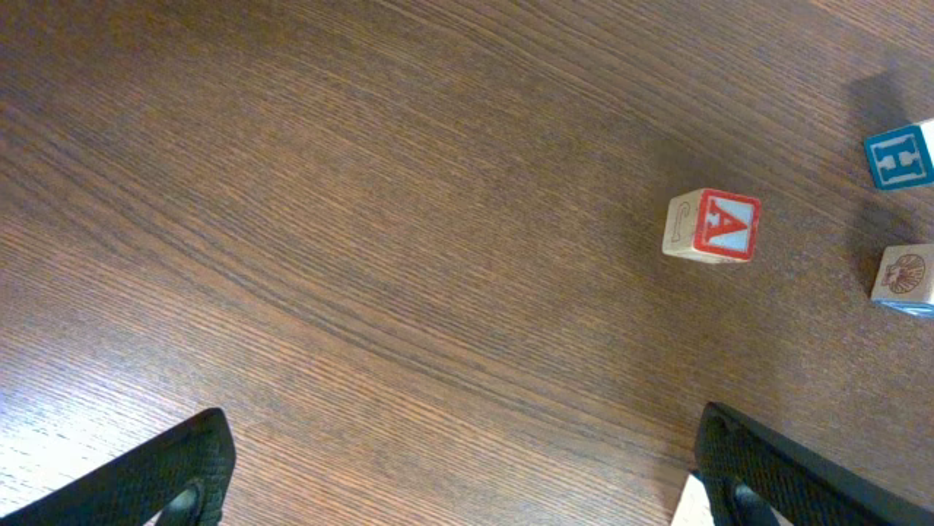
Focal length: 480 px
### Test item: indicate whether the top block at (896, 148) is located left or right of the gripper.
right

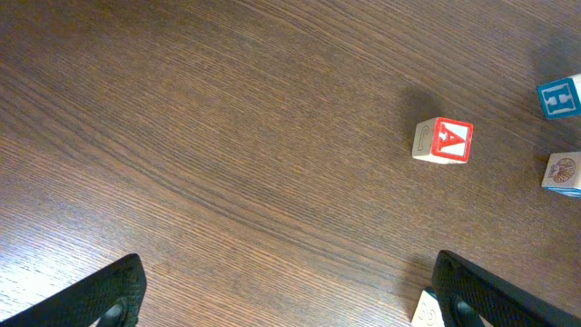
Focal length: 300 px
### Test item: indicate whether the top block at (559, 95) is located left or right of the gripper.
right

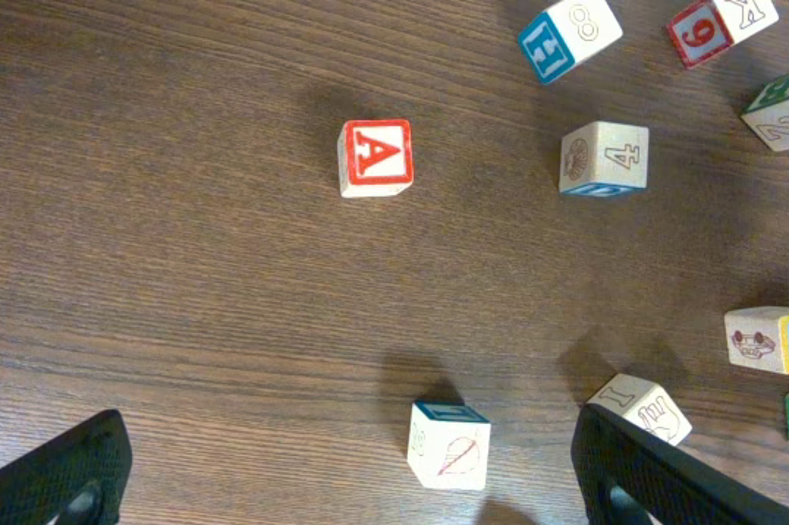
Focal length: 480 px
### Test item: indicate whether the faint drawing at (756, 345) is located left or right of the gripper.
right

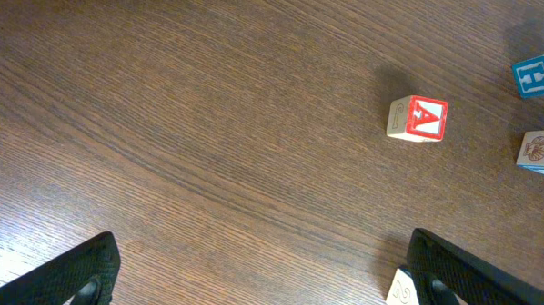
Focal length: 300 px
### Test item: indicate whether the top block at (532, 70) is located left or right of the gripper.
right

